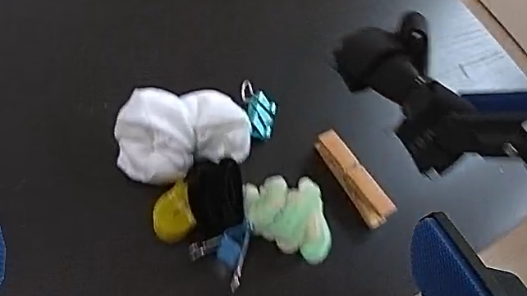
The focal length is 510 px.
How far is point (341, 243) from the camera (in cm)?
25.6
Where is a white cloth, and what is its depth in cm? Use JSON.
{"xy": [162, 129], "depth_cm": 24.8}
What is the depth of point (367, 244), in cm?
25.7
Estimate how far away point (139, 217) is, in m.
0.250
